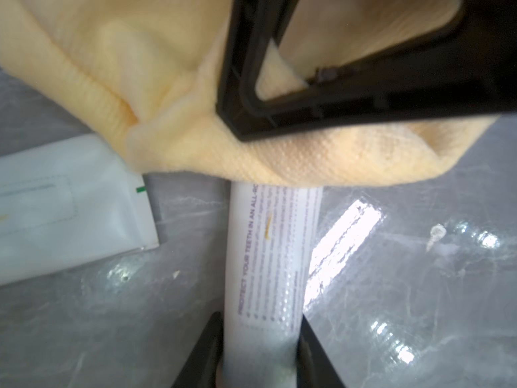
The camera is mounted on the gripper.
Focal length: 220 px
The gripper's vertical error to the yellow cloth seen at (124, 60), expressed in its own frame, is 9 centimetres up.
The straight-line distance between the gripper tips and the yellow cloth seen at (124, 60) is 11 centimetres.
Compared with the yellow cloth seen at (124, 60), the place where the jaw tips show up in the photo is lower.
